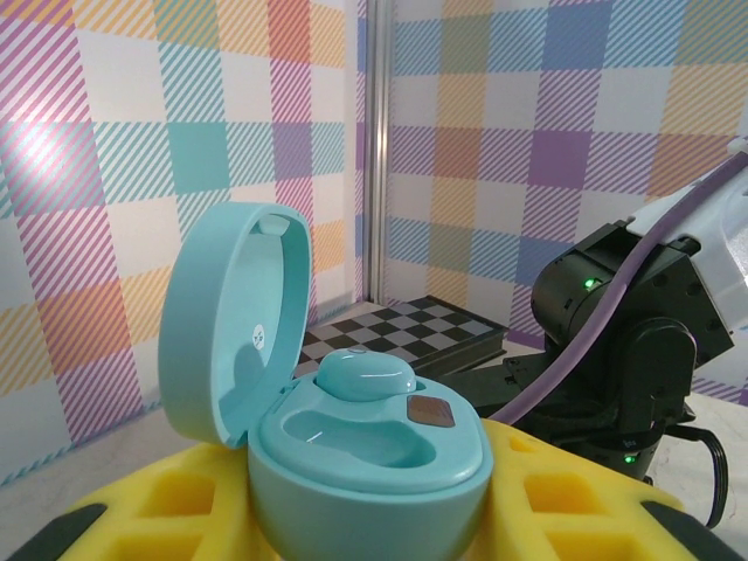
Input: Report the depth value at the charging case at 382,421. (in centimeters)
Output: 7.3 cm
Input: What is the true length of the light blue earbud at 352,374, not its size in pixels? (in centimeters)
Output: 1.9 cm
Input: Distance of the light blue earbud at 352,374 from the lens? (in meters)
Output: 0.083 m
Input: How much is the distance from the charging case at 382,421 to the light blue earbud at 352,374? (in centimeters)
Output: 1.2 cm
